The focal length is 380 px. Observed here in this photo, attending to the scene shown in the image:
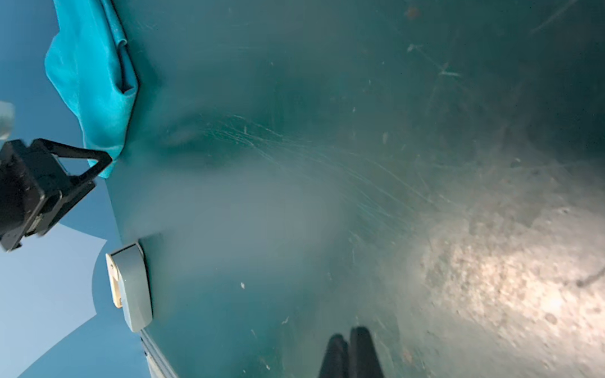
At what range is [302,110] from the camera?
181mm

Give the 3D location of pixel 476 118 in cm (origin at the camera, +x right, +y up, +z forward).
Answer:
(5.5, 2.1, 11.2)

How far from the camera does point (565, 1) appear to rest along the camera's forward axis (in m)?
0.083

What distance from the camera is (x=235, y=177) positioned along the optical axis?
0.262 metres

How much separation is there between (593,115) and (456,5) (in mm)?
48

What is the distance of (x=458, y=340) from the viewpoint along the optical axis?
0.479ft

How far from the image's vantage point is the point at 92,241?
0.726 meters

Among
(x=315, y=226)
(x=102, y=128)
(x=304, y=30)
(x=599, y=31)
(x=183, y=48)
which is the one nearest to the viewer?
(x=599, y=31)

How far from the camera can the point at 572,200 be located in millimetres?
97

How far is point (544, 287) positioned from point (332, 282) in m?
0.110

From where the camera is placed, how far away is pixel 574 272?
0.103 metres

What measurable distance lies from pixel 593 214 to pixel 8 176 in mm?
443

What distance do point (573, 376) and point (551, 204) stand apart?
0.051 meters

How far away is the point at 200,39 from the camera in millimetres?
246

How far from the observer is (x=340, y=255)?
0.191 m

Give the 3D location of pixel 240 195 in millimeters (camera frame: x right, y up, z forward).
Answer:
(-40, -2, 263)

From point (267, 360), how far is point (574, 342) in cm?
23.6

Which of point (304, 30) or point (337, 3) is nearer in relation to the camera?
point (337, 3)

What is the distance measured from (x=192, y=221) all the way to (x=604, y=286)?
0.318 metres

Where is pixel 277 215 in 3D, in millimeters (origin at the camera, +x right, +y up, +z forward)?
(-13, -13, 230)

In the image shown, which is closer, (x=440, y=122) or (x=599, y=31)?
(x=599, y=31)

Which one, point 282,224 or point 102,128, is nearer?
point 282,224

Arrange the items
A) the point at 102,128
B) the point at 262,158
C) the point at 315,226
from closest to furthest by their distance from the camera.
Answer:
the point at 315,226, the point at 262,158, the point at 102,128
